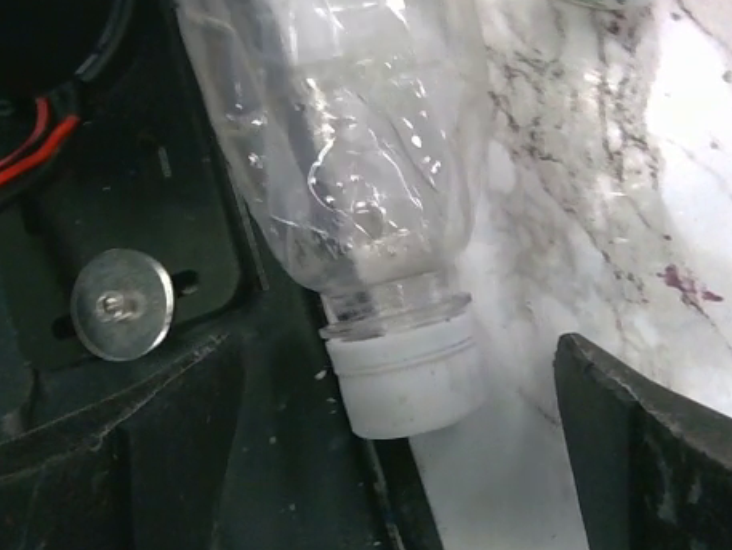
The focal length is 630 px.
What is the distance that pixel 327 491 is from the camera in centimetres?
16.4

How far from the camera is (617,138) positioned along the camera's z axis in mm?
148

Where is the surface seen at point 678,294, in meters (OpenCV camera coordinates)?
(0.074, 0.005, 0.142)

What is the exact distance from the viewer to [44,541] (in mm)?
75

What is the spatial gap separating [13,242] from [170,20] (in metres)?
0.076

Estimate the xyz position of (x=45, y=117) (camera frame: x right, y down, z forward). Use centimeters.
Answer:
(-8.8, -4.3, 18.0)

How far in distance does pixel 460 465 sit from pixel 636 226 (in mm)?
73

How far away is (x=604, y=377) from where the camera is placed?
109mm

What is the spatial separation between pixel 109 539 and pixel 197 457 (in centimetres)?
3.3

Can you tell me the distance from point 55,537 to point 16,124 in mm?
144

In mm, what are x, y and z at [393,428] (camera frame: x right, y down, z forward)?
(6, 33, 135)

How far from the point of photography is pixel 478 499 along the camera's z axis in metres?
0.153

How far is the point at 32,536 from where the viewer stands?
2.89 inches

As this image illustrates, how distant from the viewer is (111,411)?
0.341 feet

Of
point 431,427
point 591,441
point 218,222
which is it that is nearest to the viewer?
point 591,441

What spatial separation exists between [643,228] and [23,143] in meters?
0.169

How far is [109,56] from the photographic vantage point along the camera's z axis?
17.1 cm

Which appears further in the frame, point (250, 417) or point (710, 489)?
point (250, 417)

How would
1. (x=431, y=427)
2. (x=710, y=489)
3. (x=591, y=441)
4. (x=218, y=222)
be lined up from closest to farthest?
1. (x=710, y=489)
2. (x=591, y=441)
3. (x=431, y=427)
4. (x=218, y=222)

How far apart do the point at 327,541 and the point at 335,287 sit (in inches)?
2.82

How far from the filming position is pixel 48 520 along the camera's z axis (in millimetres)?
77

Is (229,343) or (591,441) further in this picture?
(229,343)
